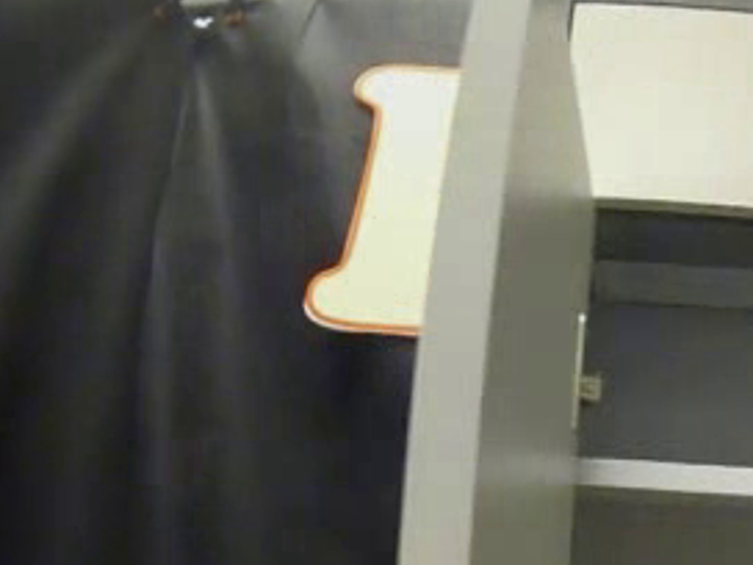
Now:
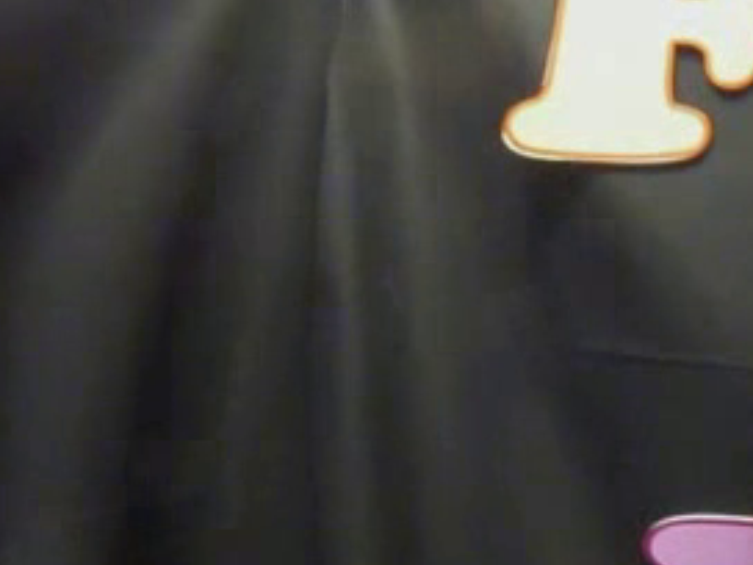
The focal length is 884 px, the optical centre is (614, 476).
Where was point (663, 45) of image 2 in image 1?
hidden
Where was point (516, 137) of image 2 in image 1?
[316, 307]
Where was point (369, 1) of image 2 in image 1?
[201, 154]
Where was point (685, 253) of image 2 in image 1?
hidden
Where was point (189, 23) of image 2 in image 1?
[18, 195]
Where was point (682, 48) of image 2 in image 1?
hidden
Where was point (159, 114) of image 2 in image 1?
out of view
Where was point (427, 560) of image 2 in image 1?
out of view
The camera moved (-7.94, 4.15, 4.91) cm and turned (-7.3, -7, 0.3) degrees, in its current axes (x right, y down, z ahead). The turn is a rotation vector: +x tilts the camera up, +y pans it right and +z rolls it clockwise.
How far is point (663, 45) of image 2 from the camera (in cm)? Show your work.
Same point in image 1: hidden, so can't triangulate
Depth by eye ≈ 59.5 cm
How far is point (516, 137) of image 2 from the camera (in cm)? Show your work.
Same point in image 1: (316, 307)
Lens distortion: too large to triangulate
Depth by eye ≈ 61.7 cm
